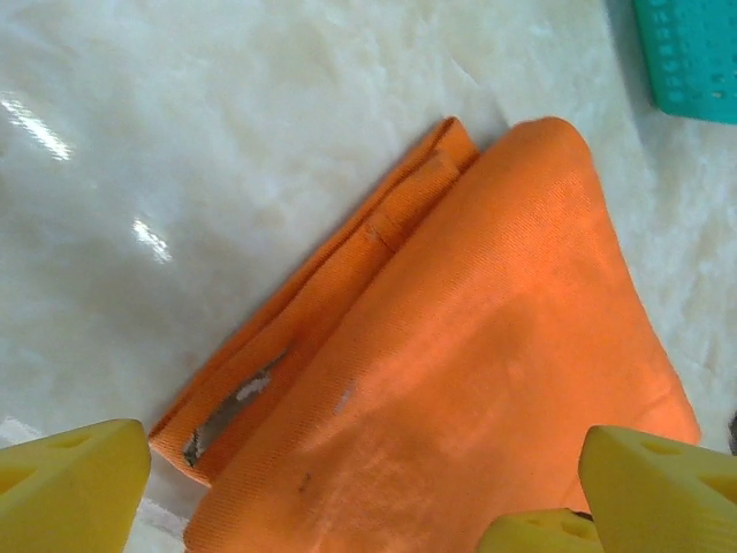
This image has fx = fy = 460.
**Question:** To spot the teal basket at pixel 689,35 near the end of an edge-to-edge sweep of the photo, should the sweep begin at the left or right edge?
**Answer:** Left

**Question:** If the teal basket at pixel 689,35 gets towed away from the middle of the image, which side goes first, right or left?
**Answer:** Right

